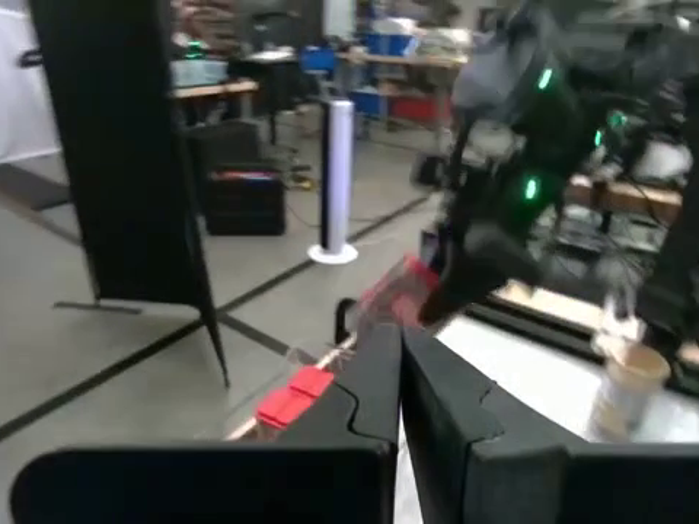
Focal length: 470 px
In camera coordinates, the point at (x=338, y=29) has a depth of 5.11 meters.
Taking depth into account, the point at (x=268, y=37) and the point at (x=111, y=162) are 3.70 meters apart.
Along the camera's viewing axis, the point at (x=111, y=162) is 1.89 meters out.
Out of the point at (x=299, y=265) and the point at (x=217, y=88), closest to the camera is the point at (x=299, y=265).
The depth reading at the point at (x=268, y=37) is 5.01 meters.
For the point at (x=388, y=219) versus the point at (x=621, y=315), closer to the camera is the point at (x=621, y=315).
